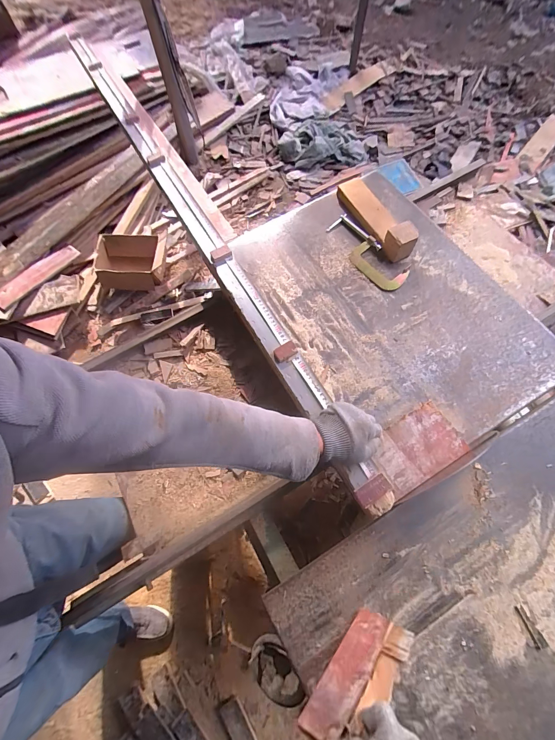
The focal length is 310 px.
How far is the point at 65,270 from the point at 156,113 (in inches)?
39.37

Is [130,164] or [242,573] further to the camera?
[130,164]

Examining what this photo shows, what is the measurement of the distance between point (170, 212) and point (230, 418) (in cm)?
162.3

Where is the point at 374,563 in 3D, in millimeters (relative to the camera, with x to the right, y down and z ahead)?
(173, 344, 546)

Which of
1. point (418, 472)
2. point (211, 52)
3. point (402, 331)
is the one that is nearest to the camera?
point (418, 472)

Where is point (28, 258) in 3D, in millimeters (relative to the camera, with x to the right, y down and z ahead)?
(-1198, -536, 1476)

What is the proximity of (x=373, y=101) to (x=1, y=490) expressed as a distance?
2899 mm

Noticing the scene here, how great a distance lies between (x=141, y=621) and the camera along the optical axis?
1.11 metres

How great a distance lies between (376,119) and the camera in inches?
84.64

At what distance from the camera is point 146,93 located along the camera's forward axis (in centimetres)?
161.7

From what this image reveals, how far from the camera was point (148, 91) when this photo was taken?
161.0 centimetres

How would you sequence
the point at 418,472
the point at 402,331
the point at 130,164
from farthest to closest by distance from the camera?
the point at 130,164, the point at 402,331, the point at 418,472

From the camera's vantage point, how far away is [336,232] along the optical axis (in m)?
0.82

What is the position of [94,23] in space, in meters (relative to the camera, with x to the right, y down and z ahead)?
(-1.036, -1.960, 1.736)

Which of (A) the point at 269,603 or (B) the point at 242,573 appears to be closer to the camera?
(A) the point at 269,603

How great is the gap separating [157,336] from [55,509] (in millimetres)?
419

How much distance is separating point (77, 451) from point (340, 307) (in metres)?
0.62

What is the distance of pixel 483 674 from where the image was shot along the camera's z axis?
486mm

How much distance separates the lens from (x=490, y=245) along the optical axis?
0.87m

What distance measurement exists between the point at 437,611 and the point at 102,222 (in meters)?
2.02

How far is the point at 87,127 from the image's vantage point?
1.57 metres

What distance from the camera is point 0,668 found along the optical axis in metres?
0.37

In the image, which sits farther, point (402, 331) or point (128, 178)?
point (128, 178)
